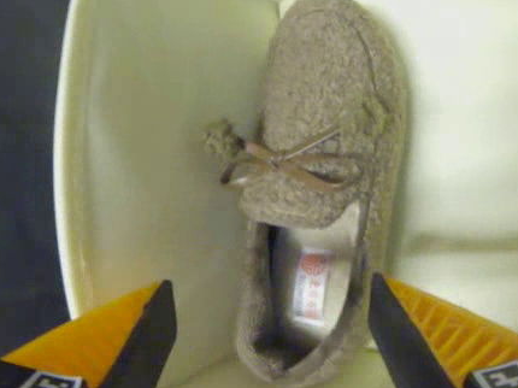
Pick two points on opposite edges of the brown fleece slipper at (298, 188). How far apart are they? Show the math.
Actual size ≈ 8.2 cm
Edge pixels: (223, 178), (392, 202)
Size in the image = √((392 − 223)² + (202 − 178)²) = 171 px
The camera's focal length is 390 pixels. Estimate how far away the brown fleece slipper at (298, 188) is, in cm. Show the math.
Depth = focal length × actual size ÷ size in the image = 390 × 8.2 ÷ 171 = 18.7 cm
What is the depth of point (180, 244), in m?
0.182
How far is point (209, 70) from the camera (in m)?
0.205
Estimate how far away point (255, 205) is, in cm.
18.5
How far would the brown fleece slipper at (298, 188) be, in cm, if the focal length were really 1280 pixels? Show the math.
Depth = focal length × actual size ÷ size in the image = 1280 × 8.2 ÷ 171 = 61.4 cm
